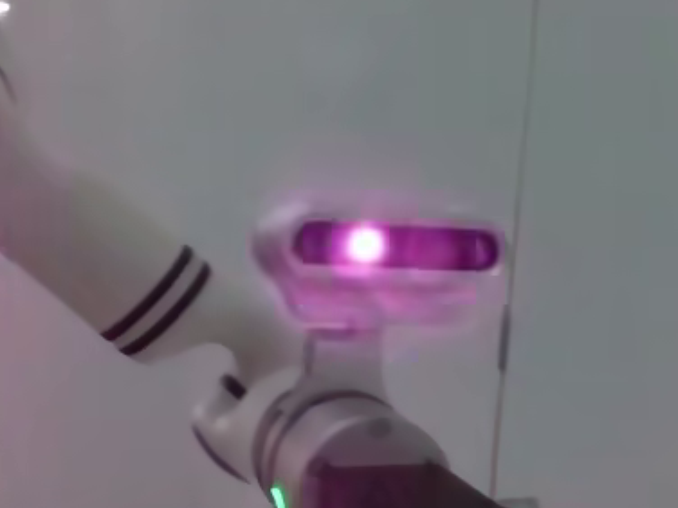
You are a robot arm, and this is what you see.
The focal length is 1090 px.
Q1. How far from the camera would you say point <415, 182> is, in centimetres? Format: JSON
A1. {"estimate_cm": 70.2}

Q2. For this image, determine the depth of point <599, 134>. Give it in centimetres. Format: JSON
A2. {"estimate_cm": 72.2}

Q3. At what distance from the camera does point <473, 215> appear, in centimetres? Format: JSON
A3. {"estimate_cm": 70.0}

Q4. Report the point-to-point distance between point <300, 125> and point <473, 215>. Give it in centimetres. Format: JSON
A4. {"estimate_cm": 12.8}

Q5. Say the depth of point <550, 418>. Give it in centimetres. Format: JSON
A5. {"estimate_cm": 74.4}

Q6. camera to point <307, 33> distance pls
Give it in centimetres. Format: JSON
A6. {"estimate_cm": 70.0}

